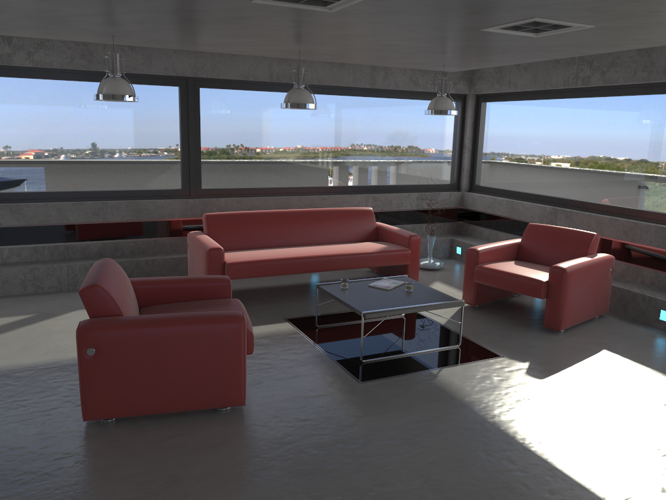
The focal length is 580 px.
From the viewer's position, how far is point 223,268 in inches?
235

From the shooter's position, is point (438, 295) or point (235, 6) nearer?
point (235, 6)

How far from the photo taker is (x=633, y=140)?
6.57m

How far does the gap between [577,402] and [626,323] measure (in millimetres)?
2205

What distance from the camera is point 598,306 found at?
5946 mm

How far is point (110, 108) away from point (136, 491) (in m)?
5.08

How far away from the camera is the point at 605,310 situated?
609 cm

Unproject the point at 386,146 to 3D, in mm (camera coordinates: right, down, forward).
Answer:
(783, -1522, 8518)

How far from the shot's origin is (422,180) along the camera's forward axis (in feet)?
29.2

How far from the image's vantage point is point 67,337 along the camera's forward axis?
203 inches

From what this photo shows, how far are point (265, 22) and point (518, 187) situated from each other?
513 centimetres

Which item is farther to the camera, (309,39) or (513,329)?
(513,329)

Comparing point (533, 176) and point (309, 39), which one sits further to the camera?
point (533, 176)

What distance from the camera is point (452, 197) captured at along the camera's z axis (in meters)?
9.04

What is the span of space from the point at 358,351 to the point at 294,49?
2.99 m

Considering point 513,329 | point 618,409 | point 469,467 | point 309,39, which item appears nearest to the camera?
point 469,467

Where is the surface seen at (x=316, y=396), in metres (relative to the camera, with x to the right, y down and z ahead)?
(-0.12, 1.05, 4.13)

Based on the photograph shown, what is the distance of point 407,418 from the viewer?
3.86 metres

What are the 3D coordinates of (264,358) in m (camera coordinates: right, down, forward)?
(-0.57, 0.90, 4.80)

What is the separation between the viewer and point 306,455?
11.1 ft

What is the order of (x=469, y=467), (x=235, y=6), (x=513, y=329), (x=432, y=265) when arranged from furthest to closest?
(x=432, y=265)
(x=513, y=329)
(x=235, y=6)
(x=469, y=467)

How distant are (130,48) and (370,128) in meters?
3.39

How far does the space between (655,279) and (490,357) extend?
255cm
